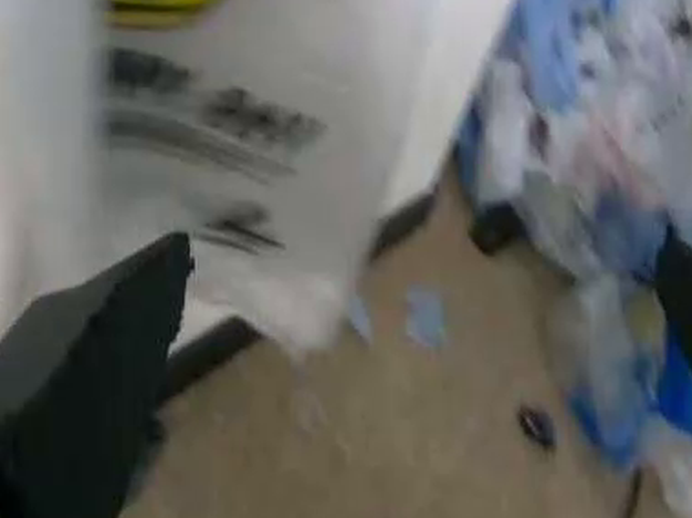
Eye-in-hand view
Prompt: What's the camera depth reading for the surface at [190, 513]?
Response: 528 mm

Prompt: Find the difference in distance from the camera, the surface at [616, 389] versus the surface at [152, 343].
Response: 631 mm

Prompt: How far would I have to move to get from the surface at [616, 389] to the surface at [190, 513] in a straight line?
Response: 527 mm

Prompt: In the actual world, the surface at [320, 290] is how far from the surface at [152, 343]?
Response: 279 mm

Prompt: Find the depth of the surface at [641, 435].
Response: 708 mm

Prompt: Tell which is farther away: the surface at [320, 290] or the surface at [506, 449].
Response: The surface at [506, 449]

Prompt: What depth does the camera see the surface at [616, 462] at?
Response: 718 mm

